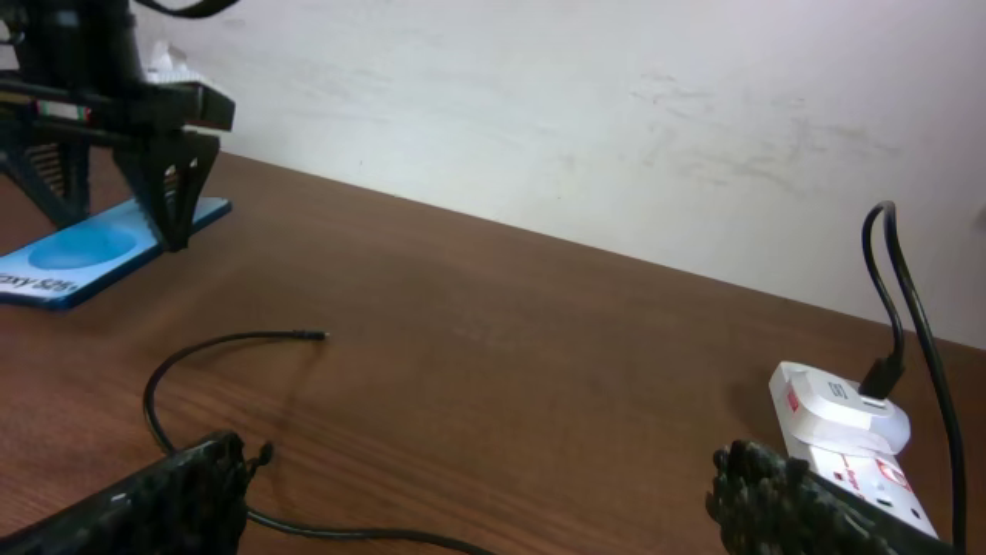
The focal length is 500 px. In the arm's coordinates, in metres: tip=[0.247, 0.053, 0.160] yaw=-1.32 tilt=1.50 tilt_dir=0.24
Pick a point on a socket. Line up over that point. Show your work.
Socket: pixel (840, 424)
Where the gripper would land: below the image
Gap right in the image ≈ 0.248 m
Gap up in the image ≈ 0.172 m
Image right, in the arm's axes = (cos(yaw), sin(yaw)) = (cos(-1.32), sin(-1.32)) = (0.248, -0.969)
Image up, in the arm's axes = (-sin(yaw), cos(yaw)) = (0.969, 0.248)
Move = gap right × image right + gap up × image up = 0.248 × (0.248, -0.969) + 0.172 × (0.969, 0.248) = (0.228, -0.198) m
Goal = tip + move = (0.247, 0.053) + (0.228, -0.198) = (0.475, -0.145) m
Distance to move = √(0.228² + (-0.198)²) = 0.302 m
Lined up to begin with (within 0.02 m)? 0.302 ≥ 0.02, so no
